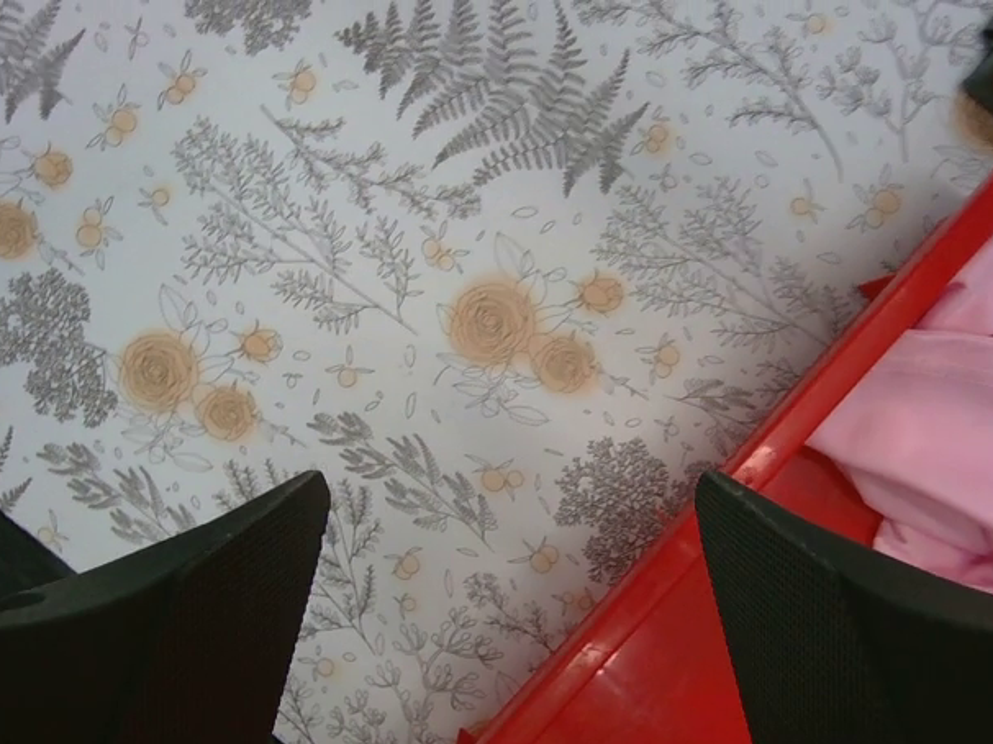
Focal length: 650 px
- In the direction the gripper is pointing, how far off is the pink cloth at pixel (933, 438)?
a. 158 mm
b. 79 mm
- b
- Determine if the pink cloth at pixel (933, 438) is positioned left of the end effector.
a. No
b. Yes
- a
